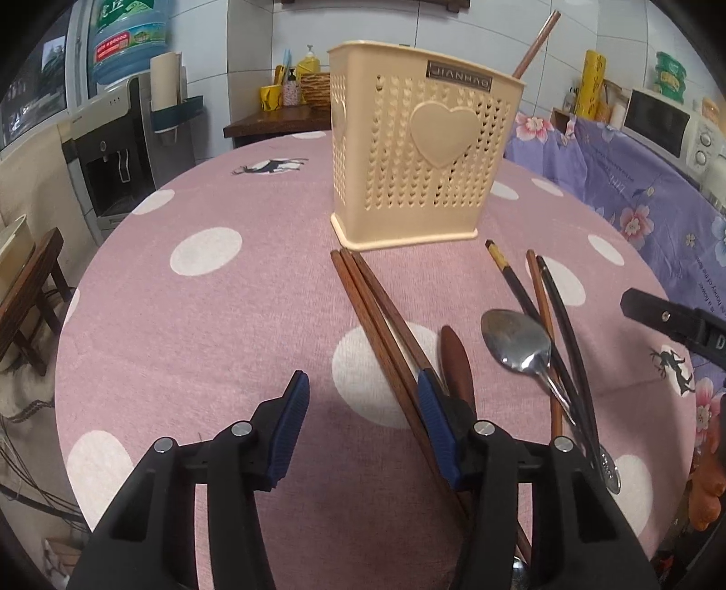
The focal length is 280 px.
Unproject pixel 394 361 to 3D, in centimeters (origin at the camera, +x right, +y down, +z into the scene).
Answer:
(1.6, 2.9, 14.3)

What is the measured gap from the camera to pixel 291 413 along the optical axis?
9.1cm

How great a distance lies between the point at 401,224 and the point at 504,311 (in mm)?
102

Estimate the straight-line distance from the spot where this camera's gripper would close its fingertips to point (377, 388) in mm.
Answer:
14

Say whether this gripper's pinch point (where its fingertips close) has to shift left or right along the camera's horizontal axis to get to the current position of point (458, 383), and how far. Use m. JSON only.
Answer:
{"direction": "right", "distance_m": 0.049}

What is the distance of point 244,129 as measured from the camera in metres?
0.644

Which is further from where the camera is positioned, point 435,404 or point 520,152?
point 520,152

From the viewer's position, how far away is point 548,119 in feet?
2.887

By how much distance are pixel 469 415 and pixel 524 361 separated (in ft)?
0.274

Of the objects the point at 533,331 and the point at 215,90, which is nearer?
the point at 533,331

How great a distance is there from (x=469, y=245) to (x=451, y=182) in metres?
0.065

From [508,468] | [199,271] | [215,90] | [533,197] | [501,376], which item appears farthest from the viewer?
[215,90]

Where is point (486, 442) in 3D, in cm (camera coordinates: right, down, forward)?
(3.5, 3.9, 6.7)

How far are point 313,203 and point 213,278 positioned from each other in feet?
0.437

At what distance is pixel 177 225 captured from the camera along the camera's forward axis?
0.788 ft

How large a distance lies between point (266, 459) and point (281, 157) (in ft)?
1.409

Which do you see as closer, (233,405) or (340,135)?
(233,405)

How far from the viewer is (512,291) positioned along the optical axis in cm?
19.8

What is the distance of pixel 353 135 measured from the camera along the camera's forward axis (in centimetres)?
15.0

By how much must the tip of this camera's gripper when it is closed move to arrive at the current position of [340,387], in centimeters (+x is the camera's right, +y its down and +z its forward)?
(-1.2, 0.8, 0.8)

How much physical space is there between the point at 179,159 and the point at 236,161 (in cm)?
53.9

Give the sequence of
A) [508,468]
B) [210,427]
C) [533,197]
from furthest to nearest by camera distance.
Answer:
[533,197] → [210,427] → [508,468]

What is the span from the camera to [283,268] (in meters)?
0.198

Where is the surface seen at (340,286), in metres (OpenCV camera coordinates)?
(-0.016, -0.013, 0.189)

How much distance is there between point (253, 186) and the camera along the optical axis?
30.0 centimetres

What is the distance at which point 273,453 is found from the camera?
69mm

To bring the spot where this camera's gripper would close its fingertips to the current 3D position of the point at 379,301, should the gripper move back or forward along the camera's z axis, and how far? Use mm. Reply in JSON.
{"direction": "forward", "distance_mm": 46}
